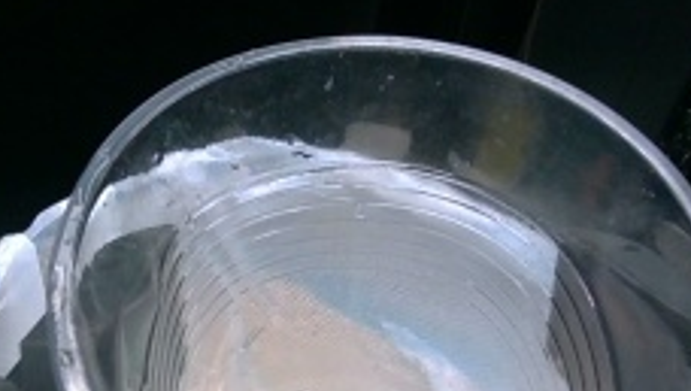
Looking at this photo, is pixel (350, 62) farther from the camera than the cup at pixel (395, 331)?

no

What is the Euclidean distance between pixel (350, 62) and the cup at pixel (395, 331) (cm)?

Roughly 6.5 centimetres in a straight line.

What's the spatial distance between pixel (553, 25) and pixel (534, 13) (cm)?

5.3 centimetres or so.

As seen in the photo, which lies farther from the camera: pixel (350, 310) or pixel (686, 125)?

It's pixel (686, 125).

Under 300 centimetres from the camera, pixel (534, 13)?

yes

